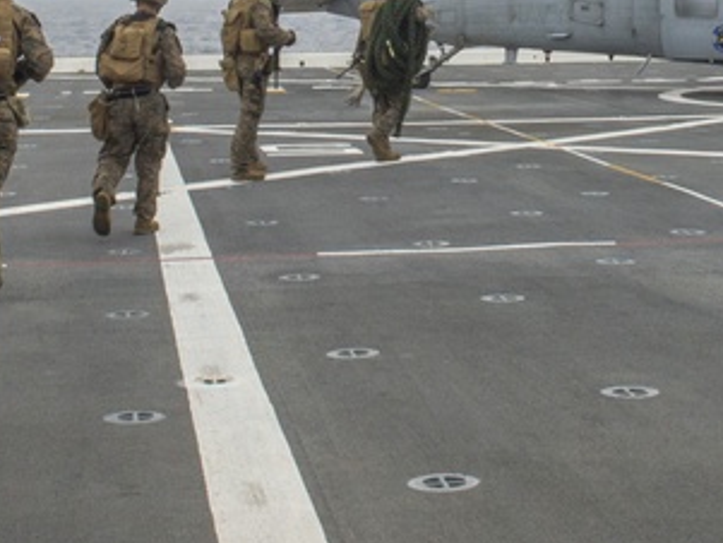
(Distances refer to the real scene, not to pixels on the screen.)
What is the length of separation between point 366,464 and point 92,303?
13.1 ft

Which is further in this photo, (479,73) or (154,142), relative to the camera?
(479,73)

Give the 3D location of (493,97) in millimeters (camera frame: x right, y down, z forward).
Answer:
(2040, -2692, 27444)

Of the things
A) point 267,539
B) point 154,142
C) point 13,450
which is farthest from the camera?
point 154,142

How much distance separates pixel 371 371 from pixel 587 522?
256cm

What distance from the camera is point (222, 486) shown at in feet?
21.7

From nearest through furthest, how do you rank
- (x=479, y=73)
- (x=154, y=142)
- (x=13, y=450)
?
(x=13, y=450)
(x=154, y=142)
(x=479, y=73)

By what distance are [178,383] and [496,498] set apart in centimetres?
239

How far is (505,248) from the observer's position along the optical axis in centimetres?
1235

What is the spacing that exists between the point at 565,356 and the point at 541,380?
569 mm

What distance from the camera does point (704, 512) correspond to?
619cm

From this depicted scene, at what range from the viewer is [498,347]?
907 centimetres

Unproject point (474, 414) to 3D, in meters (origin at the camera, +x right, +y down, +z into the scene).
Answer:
(0.48, 0.61, 7.65)

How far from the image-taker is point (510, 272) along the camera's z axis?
11353 millimetres

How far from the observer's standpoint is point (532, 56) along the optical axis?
45003 mm

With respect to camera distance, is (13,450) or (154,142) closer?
(13,450)

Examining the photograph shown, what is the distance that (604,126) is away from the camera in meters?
21.7

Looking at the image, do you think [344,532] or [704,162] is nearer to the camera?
[344,532]

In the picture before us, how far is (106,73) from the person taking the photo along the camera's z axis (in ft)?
40.9

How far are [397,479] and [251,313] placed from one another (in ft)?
11.6

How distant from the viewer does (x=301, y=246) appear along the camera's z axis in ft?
41.2

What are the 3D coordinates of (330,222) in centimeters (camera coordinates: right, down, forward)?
(-24, -38, 1366)

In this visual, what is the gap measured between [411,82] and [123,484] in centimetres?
1111
